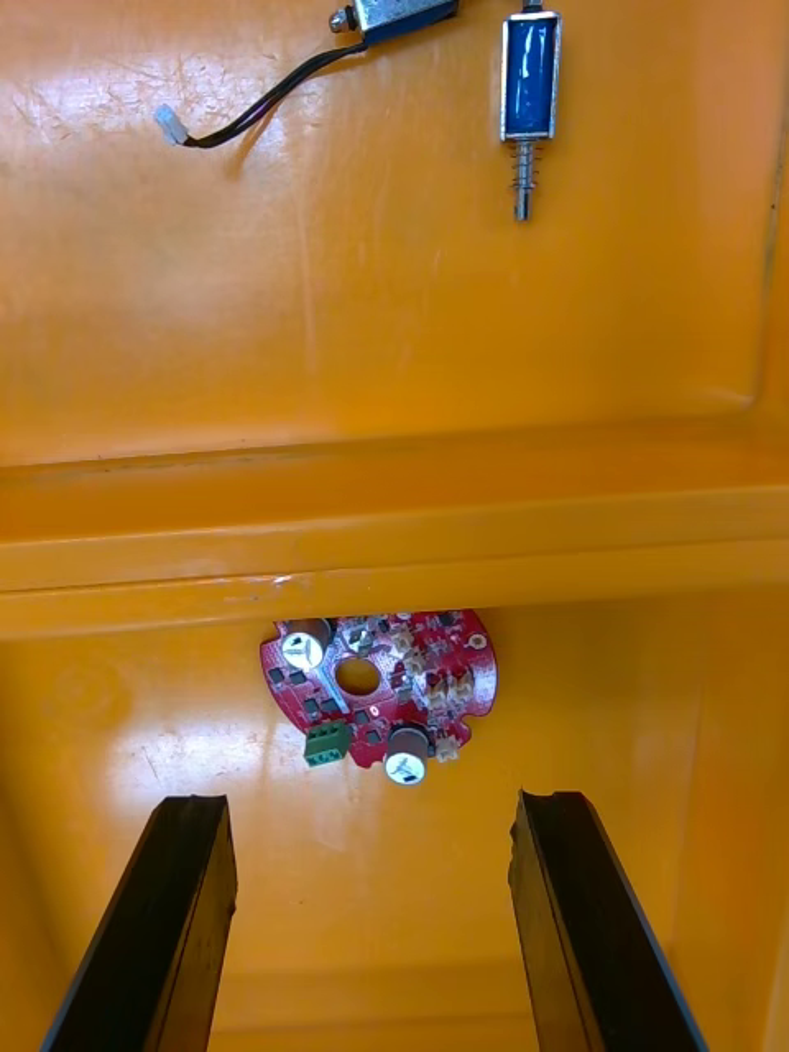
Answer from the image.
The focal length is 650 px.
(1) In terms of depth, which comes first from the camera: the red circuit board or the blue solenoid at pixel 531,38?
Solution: The blue solenoid.
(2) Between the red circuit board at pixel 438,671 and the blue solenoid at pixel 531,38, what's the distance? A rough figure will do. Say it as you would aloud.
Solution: Two hundred four millimetres.
